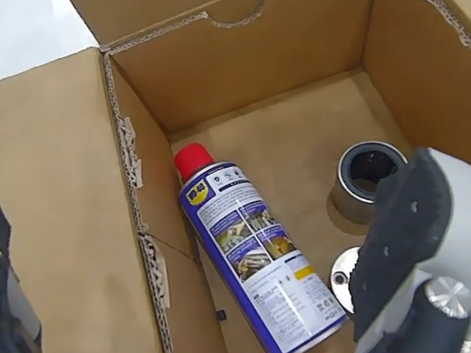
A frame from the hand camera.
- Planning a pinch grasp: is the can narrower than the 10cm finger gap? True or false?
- true
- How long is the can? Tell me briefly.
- The span of the can along its longest direction is 19.7cm.
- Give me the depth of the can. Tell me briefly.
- The can sits 30.3cm from the camera.
